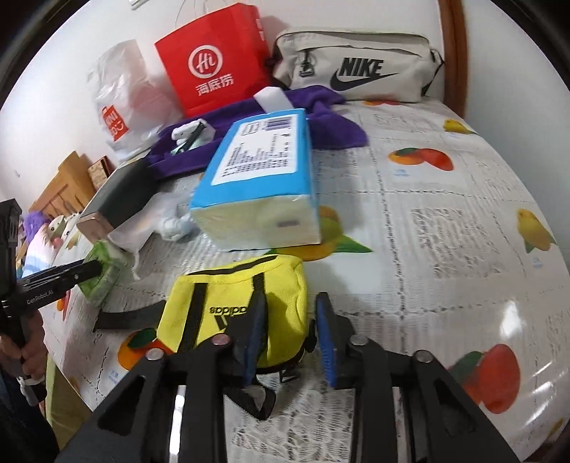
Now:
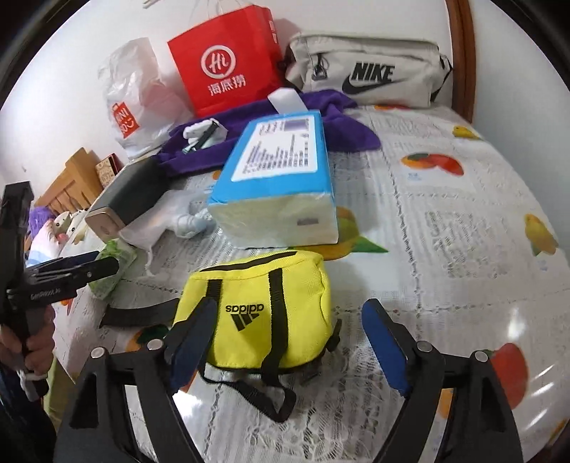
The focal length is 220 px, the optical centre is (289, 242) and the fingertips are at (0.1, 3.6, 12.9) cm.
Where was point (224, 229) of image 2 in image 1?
[208, 232]
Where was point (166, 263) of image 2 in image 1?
[154, 267]
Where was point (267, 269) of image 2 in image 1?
[250, 274]
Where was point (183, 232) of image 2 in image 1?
[169, 235]
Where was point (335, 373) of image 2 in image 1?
[317, 376]
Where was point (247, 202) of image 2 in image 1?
[226, 206]
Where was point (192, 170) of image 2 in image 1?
[180, 172]
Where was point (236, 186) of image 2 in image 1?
[216, 189]
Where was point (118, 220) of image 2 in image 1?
[107, 225]
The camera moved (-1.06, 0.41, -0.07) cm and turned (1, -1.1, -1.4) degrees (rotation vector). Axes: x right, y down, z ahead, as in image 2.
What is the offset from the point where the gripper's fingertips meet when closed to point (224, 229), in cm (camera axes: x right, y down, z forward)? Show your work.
Same point in image 1: (208, 232)
Lens distortion: too large to triangulate
Estimated depth ≈ 16.5 cm
Right of the camera = (x - centre x) * depth / focal length = (224 - 289) * 16.5 / 220 = -4.9 cm
Down from the camera = (y - centre y) * depth / focal length = (229 - 242) * 16.5 / 220 = -1.0 cm
From the fingertips = (right, down, depth) - fingertips = (-4.9, -1.0, 16.5) - (0.1, 3.6, 12.9) = (-5.0, -4.6, 3.6) cm
Between the fingers? no
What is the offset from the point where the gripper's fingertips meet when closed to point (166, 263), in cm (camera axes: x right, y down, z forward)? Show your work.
Same point in image 1: (154, 267)
Lens distortion: too large to triangulate
Estimated depth ≈ 19.4 cm
Right of the camera ≈ -12.3 cm
Down from the camera ≈ 2.2 cm
From the fingertips = (right, down, depth) - fingertips = (-12.3, 2.2, 19.4) - (0.1, 3.6, 12.9) = (-12.4, -1.4, 6.5) cm
Between the fingers? no
